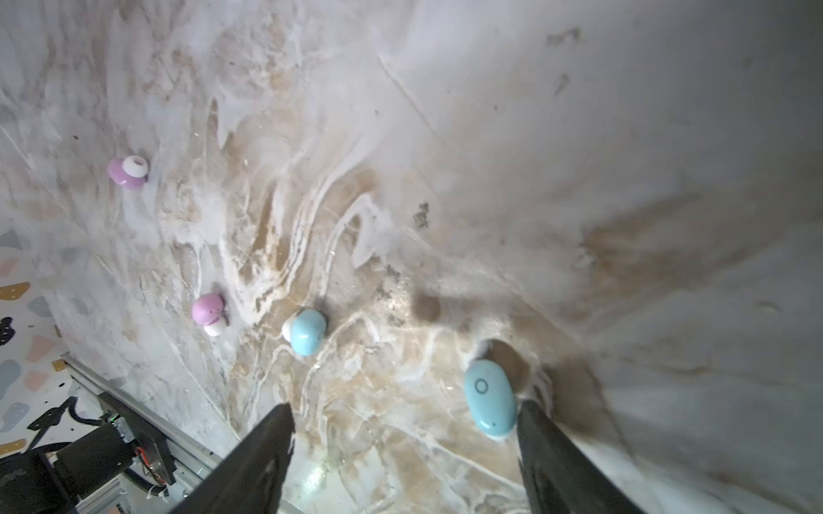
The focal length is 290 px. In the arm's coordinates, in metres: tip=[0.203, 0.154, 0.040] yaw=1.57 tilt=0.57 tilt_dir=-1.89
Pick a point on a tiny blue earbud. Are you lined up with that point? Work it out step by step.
Tiny blue earbud: at (490, 396)
Going straight down, the gripper lands at: (436, 370)
Error right in the picture ~ 0.023 m
Error up in the picture ~ 0.006 m (measured parallel to the ground, though from here the point appears below the landing spot)
Picture right, in the arm's axes = (cos(yaw), sin(yaw)) = (cos(1.57), sin(1.57)) = (0.001, 1.000)
Picture up, in the arm's axes = (-sin(yaw), cos(yaw)) = (-1.000, 0.001)
Move = error right * picture right + error up * picture up = 0.023 * (0.001, 1.000) + 0.006 * (-1.000, 0.001) = (-0.006, 0.023) m
Goal = tip + move = (0.203, 0.154) + (-0.006, 0.023) = (0.197, 0.177) m
Distance to move = sqrt((-0.006)**2 + 0.023**2) = 0.024 m
Lined up (within 0.02 m)? 0.024 >= 0.02, so no
